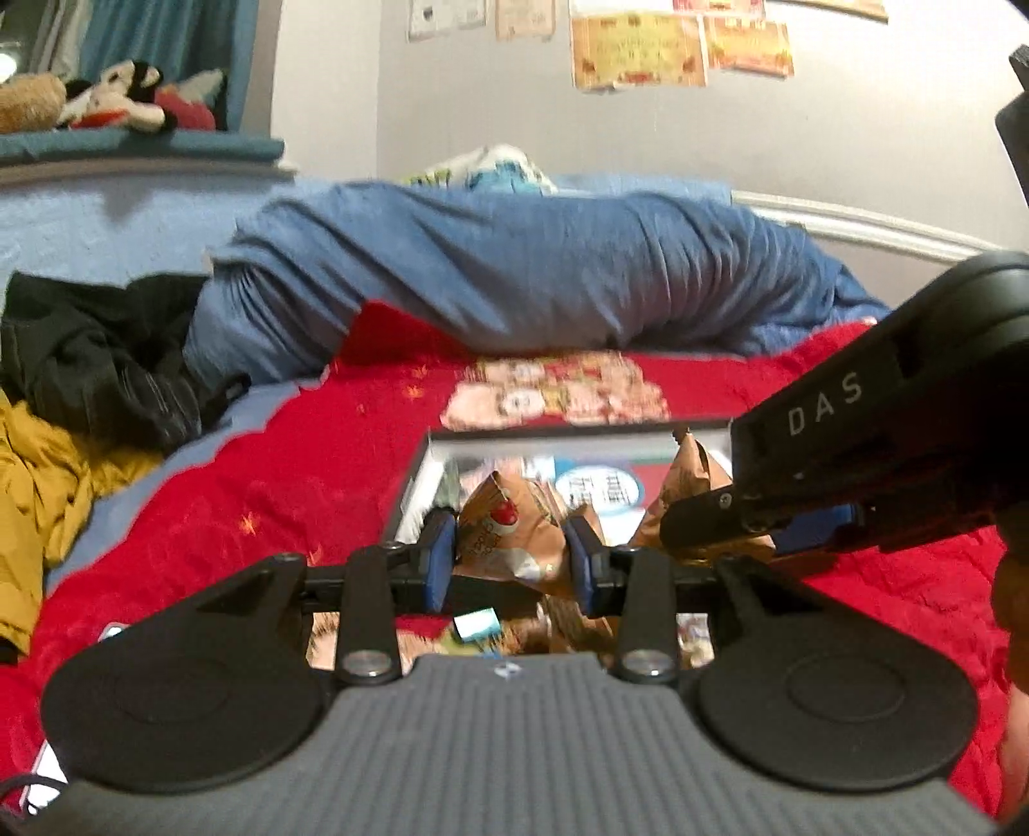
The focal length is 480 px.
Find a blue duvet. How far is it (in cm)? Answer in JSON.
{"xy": [512, 274], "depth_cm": 73.2}
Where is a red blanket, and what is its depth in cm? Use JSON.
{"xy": [312, 486], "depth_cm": 41.4}
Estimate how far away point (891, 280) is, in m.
1.00
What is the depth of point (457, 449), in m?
0.48
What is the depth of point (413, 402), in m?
0.63
